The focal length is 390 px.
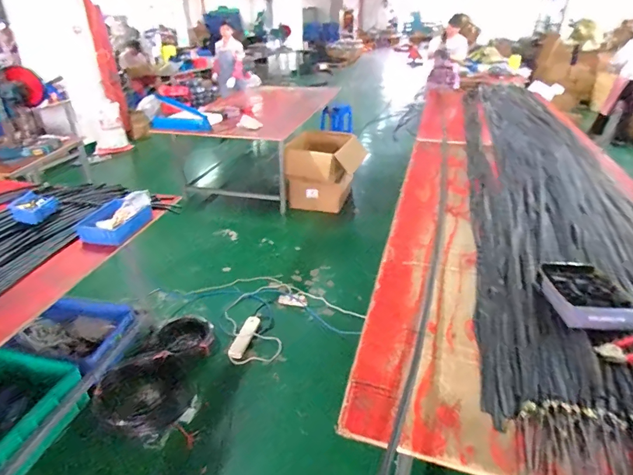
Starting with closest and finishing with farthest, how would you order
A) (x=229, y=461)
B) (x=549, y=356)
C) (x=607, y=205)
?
(x=549, y=356) < (x=229, y=461) < (x=607, y=205)

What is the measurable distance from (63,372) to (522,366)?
1881 mm

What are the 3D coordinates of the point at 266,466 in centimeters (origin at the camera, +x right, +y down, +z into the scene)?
(-21.0, 96.7, 164.0)

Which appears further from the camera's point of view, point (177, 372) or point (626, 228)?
point (177, 372)

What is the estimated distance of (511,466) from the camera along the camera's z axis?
842mm

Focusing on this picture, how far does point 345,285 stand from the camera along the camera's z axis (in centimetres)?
254.6

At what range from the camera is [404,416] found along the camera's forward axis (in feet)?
2.941

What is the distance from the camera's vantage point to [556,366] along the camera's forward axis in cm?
102.5

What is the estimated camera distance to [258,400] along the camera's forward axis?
1.873 meters

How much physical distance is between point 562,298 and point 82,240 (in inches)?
72.10

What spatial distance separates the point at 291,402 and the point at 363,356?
0.978 metres

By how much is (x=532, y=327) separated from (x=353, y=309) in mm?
1341

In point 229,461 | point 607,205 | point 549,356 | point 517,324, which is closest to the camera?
point 549,356

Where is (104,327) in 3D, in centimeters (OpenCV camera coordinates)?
(-112.8, 47.9, 203.6)

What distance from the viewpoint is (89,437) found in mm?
1620

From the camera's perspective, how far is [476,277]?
4.644 ft

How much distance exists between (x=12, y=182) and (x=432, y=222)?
2.406 metres

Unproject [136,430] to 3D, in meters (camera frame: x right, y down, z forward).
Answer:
(-0.791, 0.848, 1.685)

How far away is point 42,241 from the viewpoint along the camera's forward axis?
1643 mm

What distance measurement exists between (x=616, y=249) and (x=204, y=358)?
1880 millimetres

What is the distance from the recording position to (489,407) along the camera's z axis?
957 millimetres

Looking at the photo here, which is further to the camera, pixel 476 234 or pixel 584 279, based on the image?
pixel 476 234

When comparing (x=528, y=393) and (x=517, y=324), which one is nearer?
(x=528, y=393)
